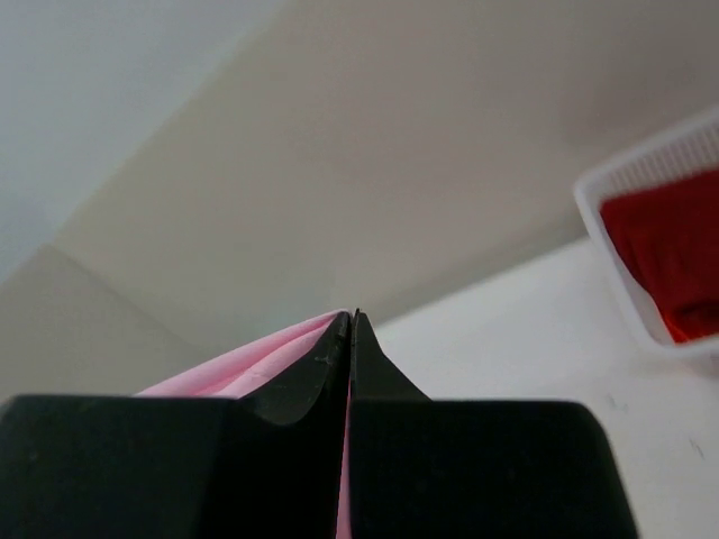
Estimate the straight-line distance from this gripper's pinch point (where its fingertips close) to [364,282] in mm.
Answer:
731

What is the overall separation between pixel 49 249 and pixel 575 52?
1036mm

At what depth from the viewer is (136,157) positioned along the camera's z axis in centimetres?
74.7

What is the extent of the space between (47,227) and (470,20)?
0.940 m

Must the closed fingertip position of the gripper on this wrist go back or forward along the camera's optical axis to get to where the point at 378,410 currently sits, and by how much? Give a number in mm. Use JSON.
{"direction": "back", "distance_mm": 115}

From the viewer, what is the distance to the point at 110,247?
89.5cm

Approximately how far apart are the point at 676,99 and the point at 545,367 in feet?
1.330

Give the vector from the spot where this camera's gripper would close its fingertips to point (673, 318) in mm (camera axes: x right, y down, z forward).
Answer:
(340, 38, 331)

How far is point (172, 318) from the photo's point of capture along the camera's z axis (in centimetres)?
102.6

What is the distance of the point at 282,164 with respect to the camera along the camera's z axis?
0.720 metres

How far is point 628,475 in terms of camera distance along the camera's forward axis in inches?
17.82

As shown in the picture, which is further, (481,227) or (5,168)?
(5,168)

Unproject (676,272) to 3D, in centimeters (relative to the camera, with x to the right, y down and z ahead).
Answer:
(35.1, 0.7, 49.9)

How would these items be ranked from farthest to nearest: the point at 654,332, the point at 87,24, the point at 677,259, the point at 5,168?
the point at 5,168 → the point at 87,24 → the point at 677,259 → the point at 654,332

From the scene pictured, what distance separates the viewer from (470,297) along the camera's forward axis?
0.800 metres

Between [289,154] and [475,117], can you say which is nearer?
[475,117]

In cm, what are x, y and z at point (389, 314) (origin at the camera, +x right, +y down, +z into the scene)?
(4.1, 10.2, 92.7)

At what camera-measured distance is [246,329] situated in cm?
102.1

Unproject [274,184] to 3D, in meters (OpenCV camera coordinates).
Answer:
(-0.161, -0.138, 0.747)

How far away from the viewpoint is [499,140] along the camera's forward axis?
654 millimetres

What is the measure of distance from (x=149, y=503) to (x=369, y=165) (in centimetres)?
69.8

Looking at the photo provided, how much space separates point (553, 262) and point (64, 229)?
3.072 ft

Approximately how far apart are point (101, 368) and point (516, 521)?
1.066m

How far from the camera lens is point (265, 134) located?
68.7 centimetres

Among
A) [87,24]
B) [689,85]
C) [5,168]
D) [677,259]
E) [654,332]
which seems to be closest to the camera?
[654,332]

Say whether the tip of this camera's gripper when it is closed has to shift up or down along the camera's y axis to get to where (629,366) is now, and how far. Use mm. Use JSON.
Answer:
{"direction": "down", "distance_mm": 103}

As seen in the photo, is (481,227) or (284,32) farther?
(481,227)
